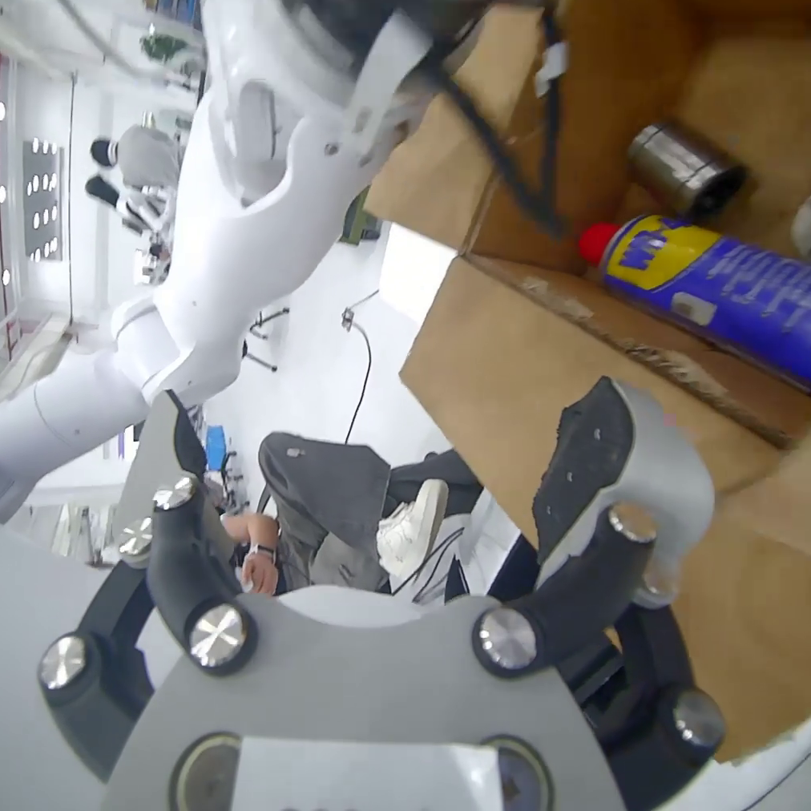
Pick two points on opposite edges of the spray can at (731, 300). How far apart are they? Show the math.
Actual size: about 6.2 cm
Edges: (711, 342), (758, 248)
Size in pixels = sqrt((758 - 711)^2 + (342 - 248)^2) = 105 px
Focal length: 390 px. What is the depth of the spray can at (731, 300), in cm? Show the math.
Distance = focal length * actual size / size in pixels = 390 * 6.2 / 105 = 23.0 cm
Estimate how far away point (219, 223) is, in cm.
19.5
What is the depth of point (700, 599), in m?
0.15
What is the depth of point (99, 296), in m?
5.60
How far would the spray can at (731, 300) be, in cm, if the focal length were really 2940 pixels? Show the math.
Distance = focal length * actual size / size in pixels = 2940 * 6.2 / 105 = 173.6 cm
